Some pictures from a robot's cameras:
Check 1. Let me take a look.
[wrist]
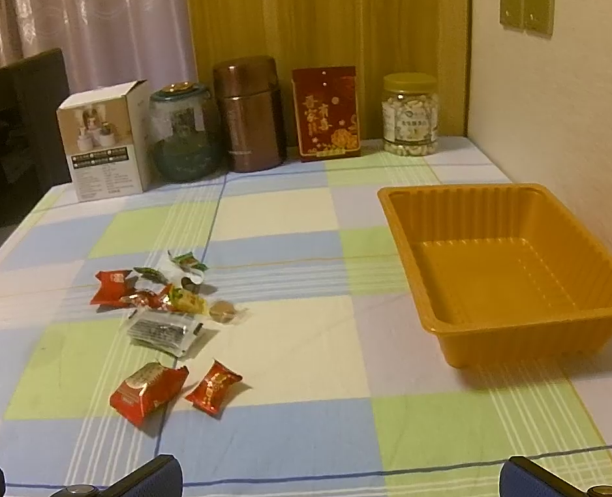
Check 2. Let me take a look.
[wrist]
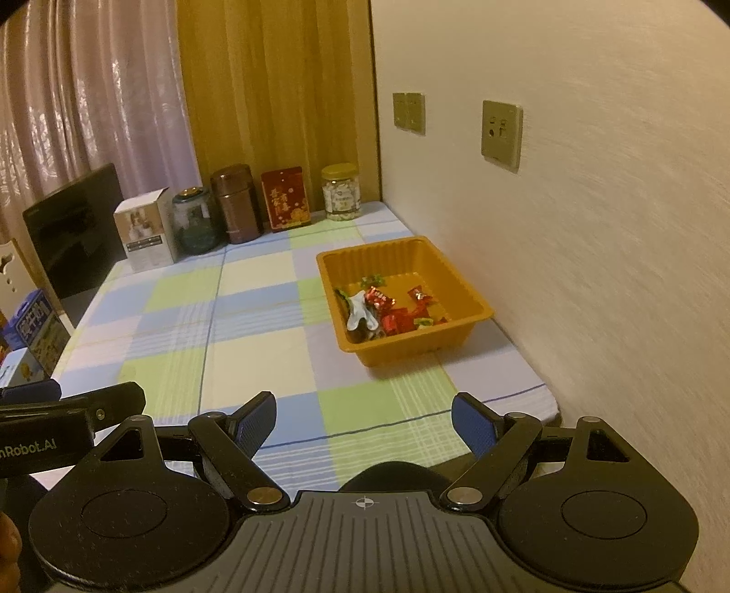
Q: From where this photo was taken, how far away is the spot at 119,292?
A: Around 70.9cm.
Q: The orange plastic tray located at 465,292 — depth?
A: About 50.3cm.
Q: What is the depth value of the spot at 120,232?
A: Roughly 70.3cm from the viewpoint.
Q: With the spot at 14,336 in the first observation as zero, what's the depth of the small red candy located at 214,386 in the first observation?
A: Roughly -12.0cm.
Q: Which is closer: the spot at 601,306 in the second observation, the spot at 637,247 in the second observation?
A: The closer one is the spot at 637,247 in the second observation.
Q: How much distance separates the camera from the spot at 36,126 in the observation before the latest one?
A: Its depth is about 97.0cm.
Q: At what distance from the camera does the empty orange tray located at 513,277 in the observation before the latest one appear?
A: The empty orange tray located at 513,277 in the observation before the latest one sits about 50.7cm away.
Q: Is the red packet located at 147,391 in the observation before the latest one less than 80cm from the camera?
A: yes
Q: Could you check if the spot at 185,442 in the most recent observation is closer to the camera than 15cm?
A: yes
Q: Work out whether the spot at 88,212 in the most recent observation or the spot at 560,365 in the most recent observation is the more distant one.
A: That would be the spot at 88,212 in the most recent observation.
